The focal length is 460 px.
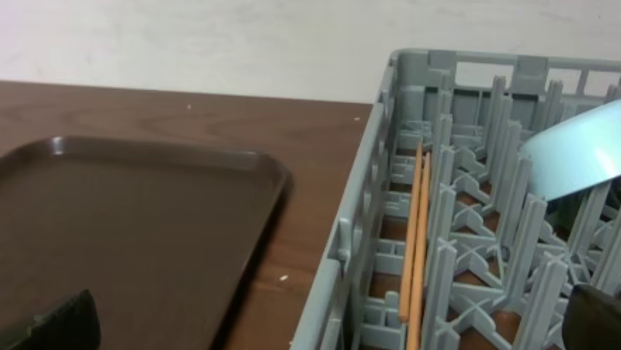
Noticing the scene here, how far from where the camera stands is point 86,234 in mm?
392

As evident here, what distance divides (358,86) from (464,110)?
176mm

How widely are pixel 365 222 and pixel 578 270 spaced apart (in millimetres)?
159

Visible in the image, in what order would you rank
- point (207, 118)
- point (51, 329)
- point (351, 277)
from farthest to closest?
1. point (207, 118)
2. point (351, 277)
3. point (51, 329)

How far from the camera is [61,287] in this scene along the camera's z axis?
0.339 metres

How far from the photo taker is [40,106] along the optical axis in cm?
62.2

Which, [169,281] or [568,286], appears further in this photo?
[169,281]

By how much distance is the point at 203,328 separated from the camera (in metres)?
0.302

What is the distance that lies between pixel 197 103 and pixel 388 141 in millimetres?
325

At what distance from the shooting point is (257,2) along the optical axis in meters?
0.578

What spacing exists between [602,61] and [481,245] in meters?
0.236

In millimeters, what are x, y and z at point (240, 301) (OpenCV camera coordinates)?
(-48, 88, 325)

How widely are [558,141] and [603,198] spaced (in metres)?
0.048

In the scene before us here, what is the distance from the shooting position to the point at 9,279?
0.349 m

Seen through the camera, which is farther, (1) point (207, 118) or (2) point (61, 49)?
(2) point (61, 49)

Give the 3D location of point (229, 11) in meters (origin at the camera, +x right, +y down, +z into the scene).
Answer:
(-0.104, -0.212, 0.592)

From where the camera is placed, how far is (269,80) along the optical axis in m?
0.630

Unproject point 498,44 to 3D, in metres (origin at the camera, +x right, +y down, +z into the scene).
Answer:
(0.230, -0.160, 0.543)

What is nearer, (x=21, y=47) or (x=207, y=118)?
(x=207, y=118)

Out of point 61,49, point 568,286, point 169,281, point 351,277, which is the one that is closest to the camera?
point 351,277

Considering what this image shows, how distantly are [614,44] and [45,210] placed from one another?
634 millimetres

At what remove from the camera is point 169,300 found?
12.87 inches

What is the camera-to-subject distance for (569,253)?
32.7cm
